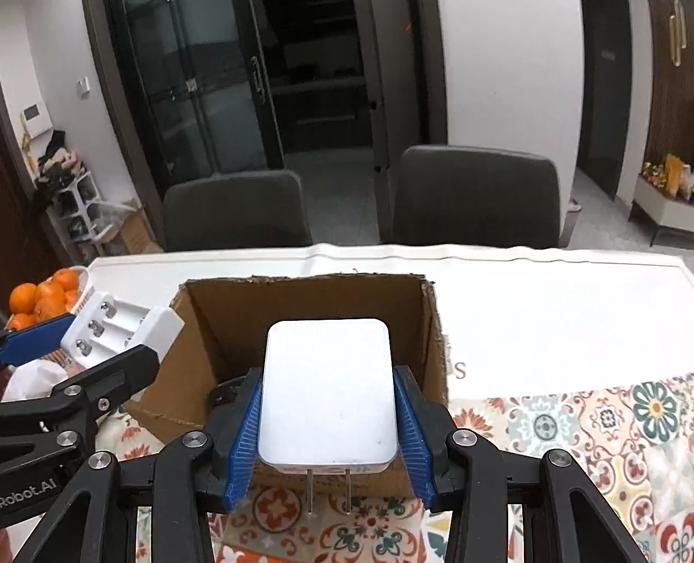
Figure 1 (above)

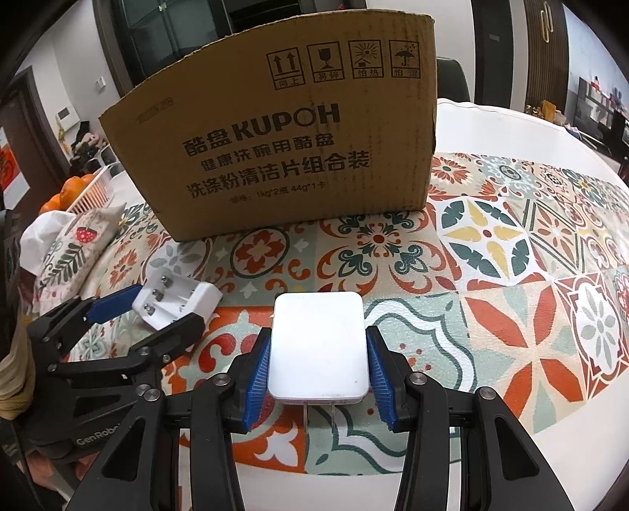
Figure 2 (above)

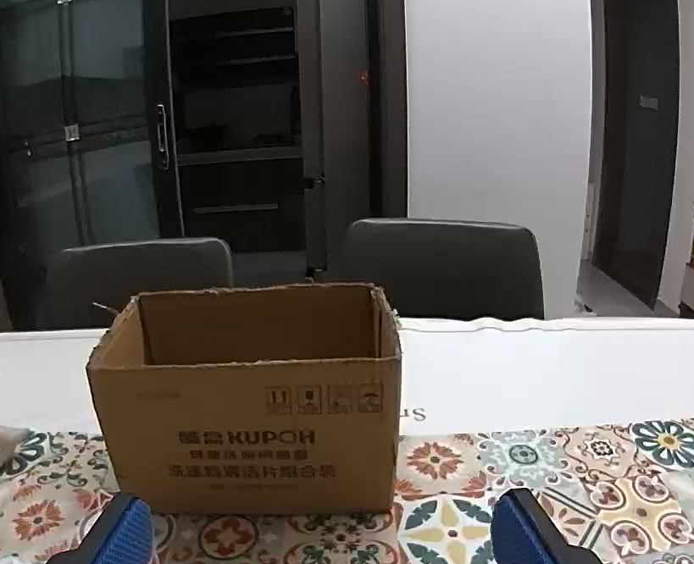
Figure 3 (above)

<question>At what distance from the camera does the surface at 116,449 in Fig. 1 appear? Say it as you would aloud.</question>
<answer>three hundred three millimetres</answer>
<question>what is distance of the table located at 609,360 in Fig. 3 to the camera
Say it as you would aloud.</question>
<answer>six hundred fifty-two millimetres</answer>
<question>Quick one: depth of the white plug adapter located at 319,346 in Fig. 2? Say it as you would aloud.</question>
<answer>one hundred two millimetres</answer>
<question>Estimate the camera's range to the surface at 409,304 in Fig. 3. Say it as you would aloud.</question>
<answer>nine hundred thirty-eight millimetres</answer>
